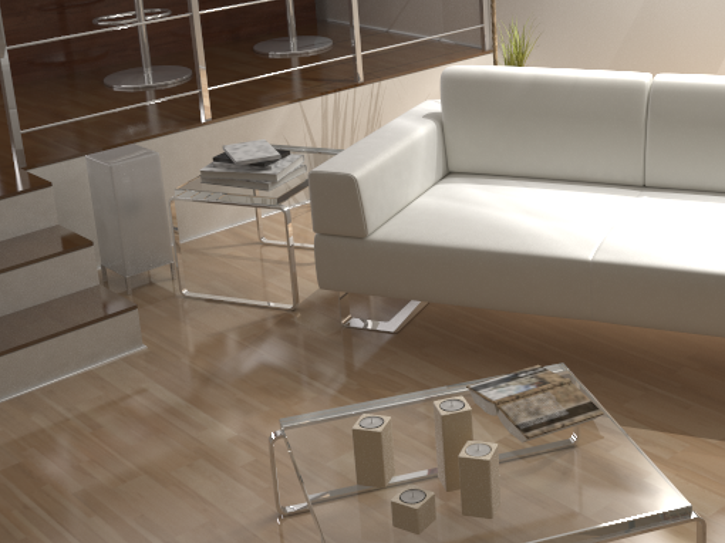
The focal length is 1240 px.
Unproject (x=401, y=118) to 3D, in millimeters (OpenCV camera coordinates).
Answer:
(134, -521, 4224)

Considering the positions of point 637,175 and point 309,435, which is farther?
point 637,175

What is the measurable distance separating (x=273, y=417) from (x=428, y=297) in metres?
0.57

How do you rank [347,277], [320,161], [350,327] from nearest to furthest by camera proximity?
1. [347,277]
2. [350,327]
3. [320,161]

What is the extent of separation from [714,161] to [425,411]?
1.41 meters

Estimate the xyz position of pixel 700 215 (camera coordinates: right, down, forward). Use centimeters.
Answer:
(101, -17, 364)

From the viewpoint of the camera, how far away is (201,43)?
4788mm

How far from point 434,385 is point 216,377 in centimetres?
67

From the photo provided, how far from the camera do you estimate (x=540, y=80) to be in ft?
13.2

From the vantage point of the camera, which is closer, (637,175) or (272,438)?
(272,438)

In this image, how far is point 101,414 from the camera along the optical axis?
368 cm

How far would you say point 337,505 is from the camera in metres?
2.66

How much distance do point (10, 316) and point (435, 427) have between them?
1846 mm

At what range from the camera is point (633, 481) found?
104 inches

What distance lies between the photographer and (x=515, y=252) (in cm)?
356

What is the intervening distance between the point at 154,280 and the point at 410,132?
1.16 m

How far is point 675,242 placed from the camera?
3466 mm

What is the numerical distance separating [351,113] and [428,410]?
2522 millimetres

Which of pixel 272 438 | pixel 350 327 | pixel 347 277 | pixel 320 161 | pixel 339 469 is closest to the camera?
pixel 339 469

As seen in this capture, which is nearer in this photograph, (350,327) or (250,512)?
(250,512)

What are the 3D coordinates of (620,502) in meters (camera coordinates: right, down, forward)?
(0.53, 0.47, 2.57)

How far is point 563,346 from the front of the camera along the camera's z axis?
3820 millimetres

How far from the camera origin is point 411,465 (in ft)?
9.13
